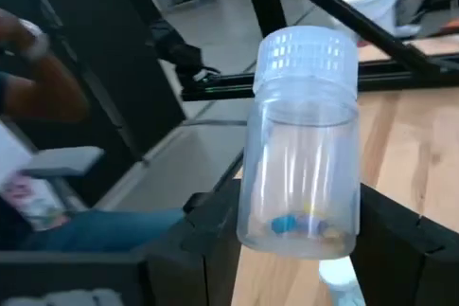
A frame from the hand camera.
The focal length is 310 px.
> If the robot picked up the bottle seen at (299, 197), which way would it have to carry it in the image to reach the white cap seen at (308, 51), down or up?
up
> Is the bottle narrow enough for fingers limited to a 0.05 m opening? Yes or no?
yes
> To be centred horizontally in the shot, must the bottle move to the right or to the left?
left
